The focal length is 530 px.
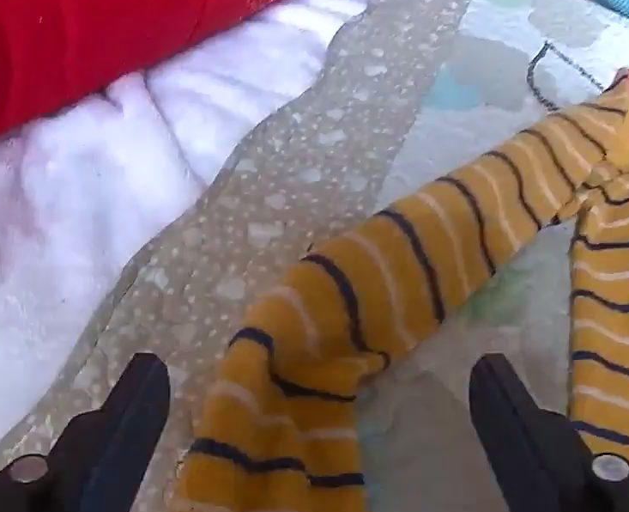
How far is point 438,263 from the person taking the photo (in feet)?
0.754

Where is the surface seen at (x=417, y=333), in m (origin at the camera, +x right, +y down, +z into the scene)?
(0.046, 0.035, 0.235)

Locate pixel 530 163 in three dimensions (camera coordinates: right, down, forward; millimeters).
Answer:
(120, -50, 272)

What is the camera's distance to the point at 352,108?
14.16 inches

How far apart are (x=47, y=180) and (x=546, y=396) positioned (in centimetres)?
31.0

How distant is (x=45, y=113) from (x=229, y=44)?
17.1 cm

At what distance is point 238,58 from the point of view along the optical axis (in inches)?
16.08

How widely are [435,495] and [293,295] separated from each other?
3.83 inches

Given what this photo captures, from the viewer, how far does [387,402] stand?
218mm

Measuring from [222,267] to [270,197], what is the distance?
0.057 m

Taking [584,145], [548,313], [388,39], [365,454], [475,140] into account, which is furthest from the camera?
[388,39]

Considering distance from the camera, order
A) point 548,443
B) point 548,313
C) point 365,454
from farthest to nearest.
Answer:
point 548,313
point 365,454
point 548,443

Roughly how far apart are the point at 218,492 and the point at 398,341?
109 millimetres

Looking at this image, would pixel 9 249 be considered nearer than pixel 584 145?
Yes

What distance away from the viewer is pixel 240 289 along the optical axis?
0.254m

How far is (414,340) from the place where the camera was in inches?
9.27

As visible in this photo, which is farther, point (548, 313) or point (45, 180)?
point (45, 180)

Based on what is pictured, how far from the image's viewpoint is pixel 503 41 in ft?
1.528

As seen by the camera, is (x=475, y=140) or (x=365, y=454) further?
(x=475, y=140)

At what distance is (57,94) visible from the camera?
12.59 inches

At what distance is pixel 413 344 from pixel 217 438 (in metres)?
0.110

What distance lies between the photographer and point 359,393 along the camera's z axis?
219mm

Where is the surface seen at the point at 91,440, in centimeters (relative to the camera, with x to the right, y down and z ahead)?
(-3.9, 3.3, 8.3)
